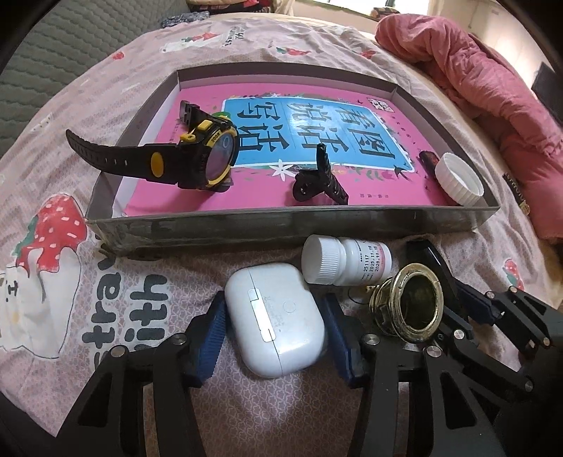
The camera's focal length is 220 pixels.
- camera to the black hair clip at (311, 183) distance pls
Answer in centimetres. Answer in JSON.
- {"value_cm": 12.0}
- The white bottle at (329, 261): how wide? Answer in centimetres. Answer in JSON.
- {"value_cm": 2.5}
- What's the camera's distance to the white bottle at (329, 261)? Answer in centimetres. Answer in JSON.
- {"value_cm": 10.1}
